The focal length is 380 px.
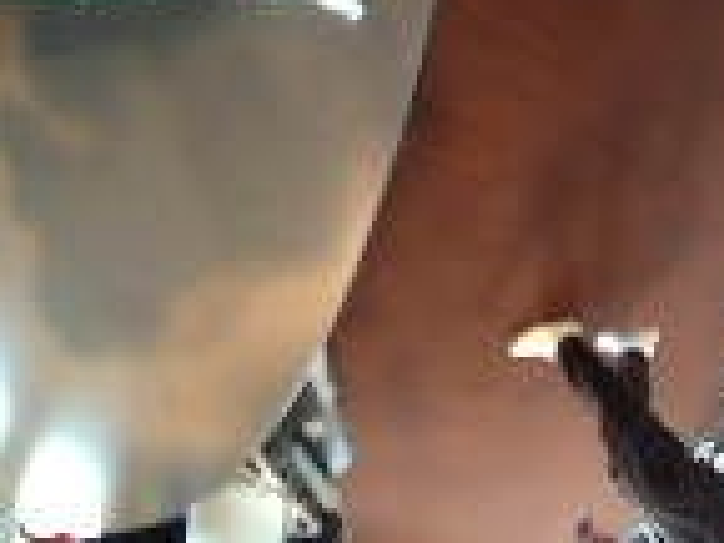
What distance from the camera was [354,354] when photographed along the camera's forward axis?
3.969 feet

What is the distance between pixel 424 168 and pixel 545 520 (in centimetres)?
257.6

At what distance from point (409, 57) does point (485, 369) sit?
1.339 m

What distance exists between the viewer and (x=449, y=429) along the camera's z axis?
4.803 ft

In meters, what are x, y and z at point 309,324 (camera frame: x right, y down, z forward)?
(-0.025, 0.024, 0.179)

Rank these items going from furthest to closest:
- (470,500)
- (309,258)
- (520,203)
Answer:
(470,500)
(520,203)
(309,258)

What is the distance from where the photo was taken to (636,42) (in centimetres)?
75.4

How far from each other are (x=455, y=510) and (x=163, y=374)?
2.127 metres

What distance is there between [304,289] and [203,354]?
2.49 inches

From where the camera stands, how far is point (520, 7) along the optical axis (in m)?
0.723

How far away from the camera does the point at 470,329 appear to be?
3.963ft

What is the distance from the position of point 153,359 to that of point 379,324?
993mm

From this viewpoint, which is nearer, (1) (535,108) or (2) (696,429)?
(1) (535,108)

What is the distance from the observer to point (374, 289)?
1.094m

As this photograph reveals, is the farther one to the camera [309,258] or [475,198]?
[475,198]

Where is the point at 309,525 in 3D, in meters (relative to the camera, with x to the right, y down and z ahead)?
(-0.079, 0.300, 0.418)

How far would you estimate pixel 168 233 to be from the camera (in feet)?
0.500

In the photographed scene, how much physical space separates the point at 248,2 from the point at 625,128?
1.178 m

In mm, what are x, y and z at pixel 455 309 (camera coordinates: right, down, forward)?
(285, 122, 1161)

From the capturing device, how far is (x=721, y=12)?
0.671 metres

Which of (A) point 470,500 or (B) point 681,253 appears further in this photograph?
(A) point 470,500

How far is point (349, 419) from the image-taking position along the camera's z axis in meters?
1.360

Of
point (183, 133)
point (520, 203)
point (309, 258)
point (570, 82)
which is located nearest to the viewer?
point (183, 133)
